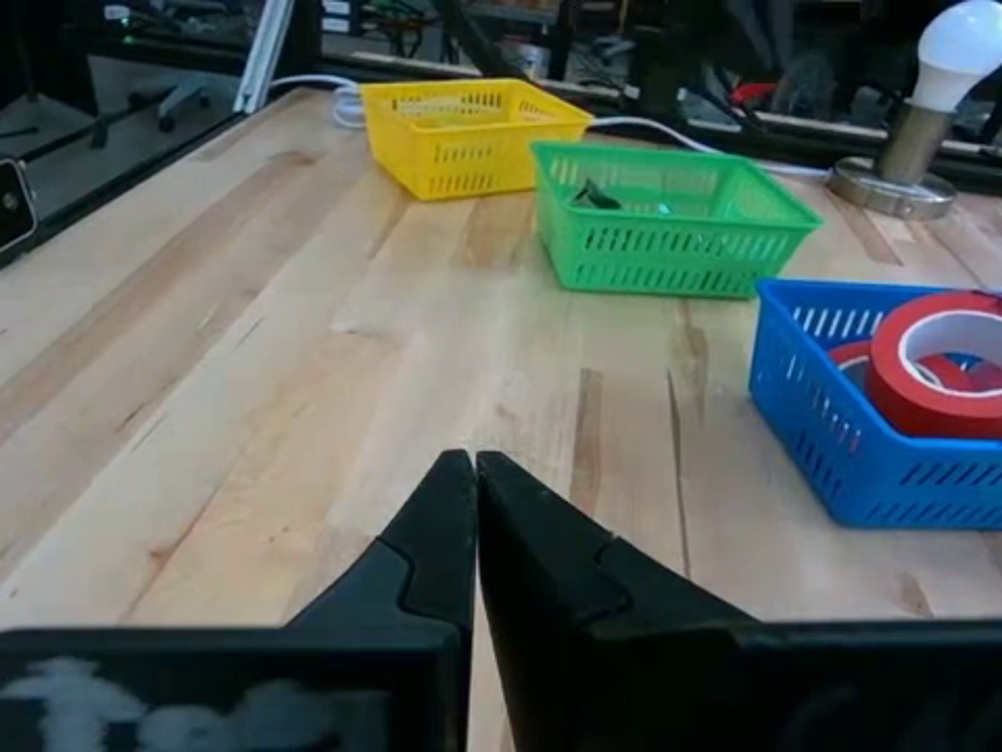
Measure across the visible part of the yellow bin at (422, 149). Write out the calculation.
Real span ~ 16.2 cm
Opposite edges: (370, 143), (581, 133)
Span in pixels = sqrt((581 - 370)**2 + (143 - 133)**2) = 211 px
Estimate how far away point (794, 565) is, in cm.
25.6
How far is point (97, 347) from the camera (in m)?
0.33
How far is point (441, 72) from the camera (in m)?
0.75
